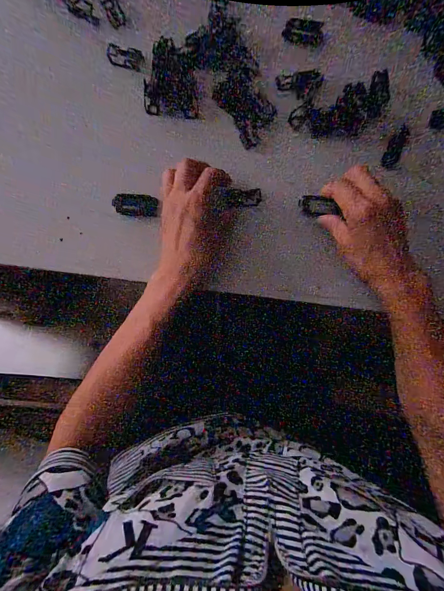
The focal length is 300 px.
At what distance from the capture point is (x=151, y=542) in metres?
0.195

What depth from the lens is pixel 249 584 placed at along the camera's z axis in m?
0.176

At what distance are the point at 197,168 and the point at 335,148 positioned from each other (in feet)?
0.549

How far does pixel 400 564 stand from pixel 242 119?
43.6cm

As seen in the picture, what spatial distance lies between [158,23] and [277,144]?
20.6cm

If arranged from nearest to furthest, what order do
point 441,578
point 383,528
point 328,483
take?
point 441,578, point 383,528, point 328,483

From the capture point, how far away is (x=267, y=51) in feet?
1.231

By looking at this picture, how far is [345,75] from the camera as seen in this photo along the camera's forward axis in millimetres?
370

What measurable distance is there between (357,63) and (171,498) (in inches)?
19.66

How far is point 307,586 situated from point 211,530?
0.065 metres

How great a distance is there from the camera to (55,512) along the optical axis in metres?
0.230

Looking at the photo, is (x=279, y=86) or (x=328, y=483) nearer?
(x=328, y=483)

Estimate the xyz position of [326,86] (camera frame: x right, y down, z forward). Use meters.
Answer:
(0.126, -0.253, 0.367)

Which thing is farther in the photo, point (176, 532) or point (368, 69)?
point (368, 69)

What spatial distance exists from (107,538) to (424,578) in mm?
199

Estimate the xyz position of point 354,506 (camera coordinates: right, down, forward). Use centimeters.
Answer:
(9.8, 15.7, 22.4)

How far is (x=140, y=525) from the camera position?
0.671ft

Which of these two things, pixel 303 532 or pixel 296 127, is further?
pixel 296 127

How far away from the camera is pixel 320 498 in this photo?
0.235 m

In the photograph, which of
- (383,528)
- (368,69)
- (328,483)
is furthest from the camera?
(368,69)

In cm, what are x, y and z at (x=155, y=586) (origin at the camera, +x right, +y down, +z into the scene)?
(-3.6, 15.7, 16.3)

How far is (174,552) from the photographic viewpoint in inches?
7.58

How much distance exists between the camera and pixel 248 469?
261mm
